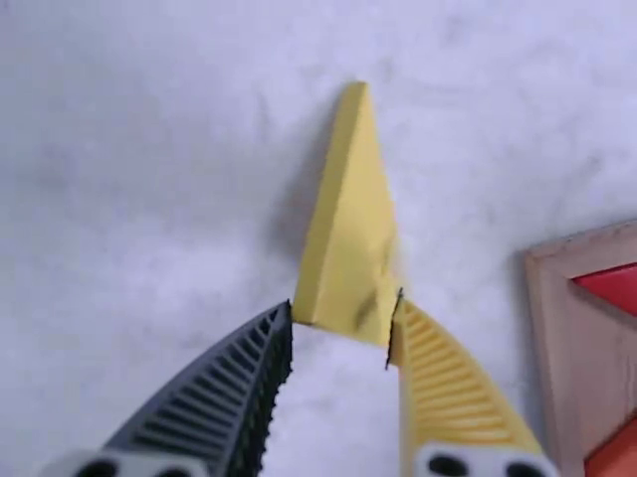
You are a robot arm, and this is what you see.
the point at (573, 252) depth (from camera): 14.2 cm
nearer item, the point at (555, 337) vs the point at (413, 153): the point at (413, 153)
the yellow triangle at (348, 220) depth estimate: 12.2 cm
